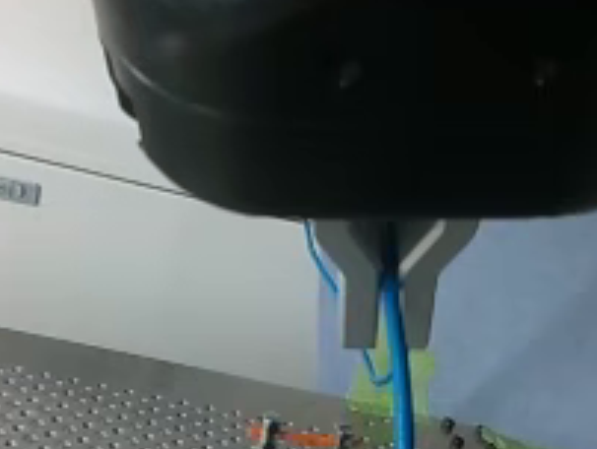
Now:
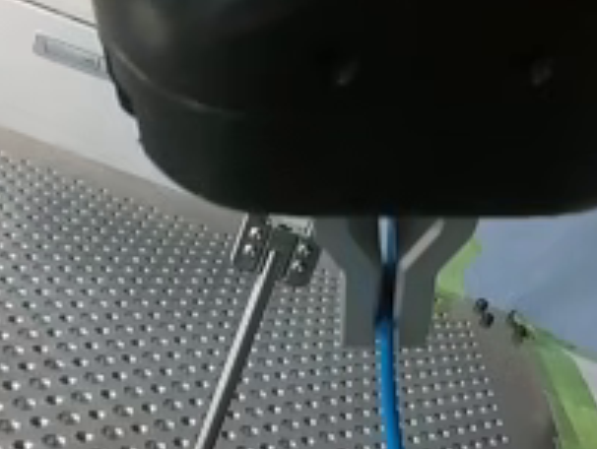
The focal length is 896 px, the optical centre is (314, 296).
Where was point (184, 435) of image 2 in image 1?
out of view
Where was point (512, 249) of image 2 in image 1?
[462, 337]
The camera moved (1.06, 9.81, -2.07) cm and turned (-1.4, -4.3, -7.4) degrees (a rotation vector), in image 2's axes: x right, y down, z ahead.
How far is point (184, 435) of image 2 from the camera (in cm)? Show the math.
In image 1: out of view, so can't triangulate
Depth by eye ≈ 41.7 cm
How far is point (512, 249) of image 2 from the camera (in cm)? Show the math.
In image 1: (462, 337)
Lens distortion: small
Corrected for the turn = (462, 337) rotated by (1.4, 4.3, 7.4) degrees = (526, 339)
Shift in y = 339 - 249 = 90 px
Pixels from centre = 339 - 296 = 43 px
Depth = (focal length × move down - pixels from centre × move ahead) / shift = (896 × 9.81 - 43 × (-2.07)) / 90 = (8789.76 - (-89.01)) / 90 = 8878.77 / 90 = 98.7 cm
